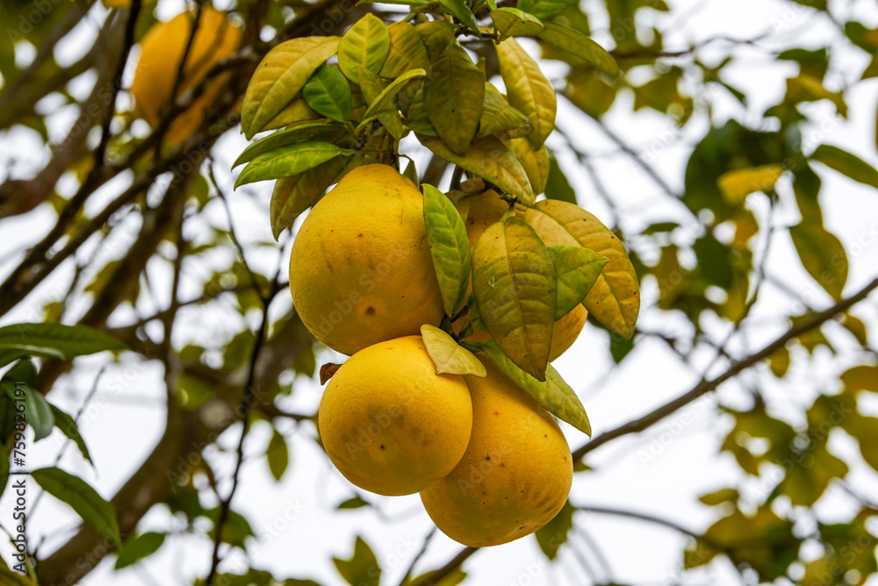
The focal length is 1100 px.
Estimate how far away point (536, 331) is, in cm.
67.9
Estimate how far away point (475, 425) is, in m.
0.720
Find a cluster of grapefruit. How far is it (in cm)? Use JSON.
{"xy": [398, 375], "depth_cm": 67.3}
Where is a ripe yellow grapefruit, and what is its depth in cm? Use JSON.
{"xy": [365, 263], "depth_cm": 70.2}
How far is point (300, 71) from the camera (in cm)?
77.8
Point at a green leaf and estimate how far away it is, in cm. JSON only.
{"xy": [516, 293], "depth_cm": 69.0}
